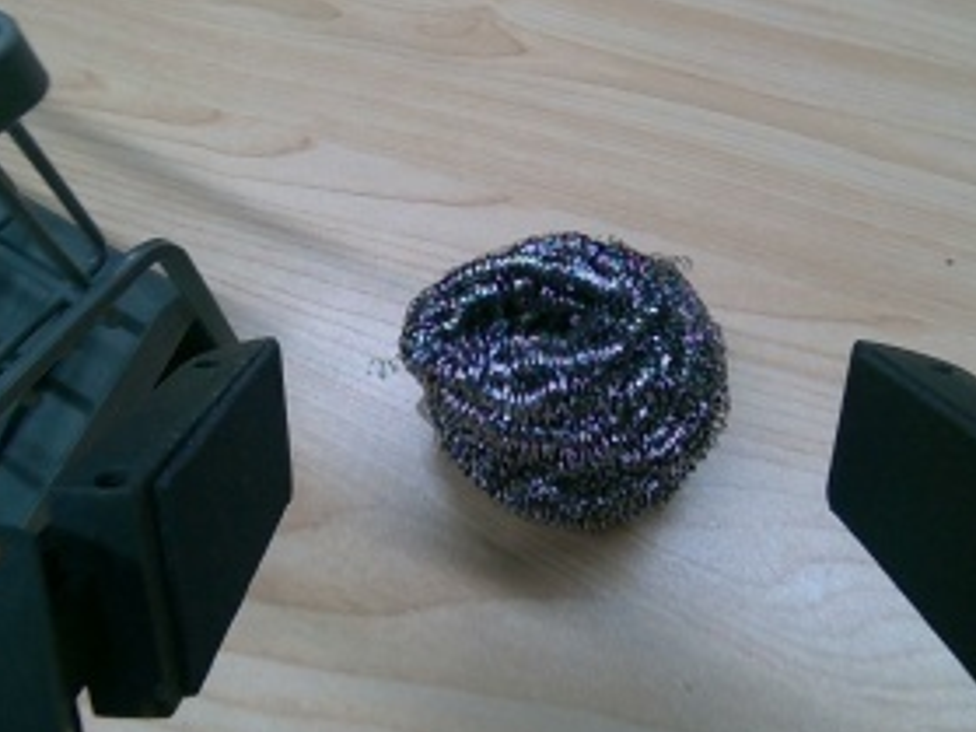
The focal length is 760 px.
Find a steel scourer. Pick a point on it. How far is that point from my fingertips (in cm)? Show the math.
Where the fingertips would meet: pixel (559, 404), depth ≈ 11.2 cm
Steel scourer: pixel (564, 369), depth ≈ 13.1 cm
Forward = object depth - fingertip depth = 13.1 - 11.2 = 1.9 cm
Right of the fingertips ≈ 0.2 cm
Down from the fingertips ≈ -0.5 cm
Straight-line distance = √(forward² + right² + down²) = √(1.9² + 0.2² + (-0.5)²) = 2.0 cm
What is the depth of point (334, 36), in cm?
25.5
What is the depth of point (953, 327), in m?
0.19
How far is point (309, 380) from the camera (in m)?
0.19
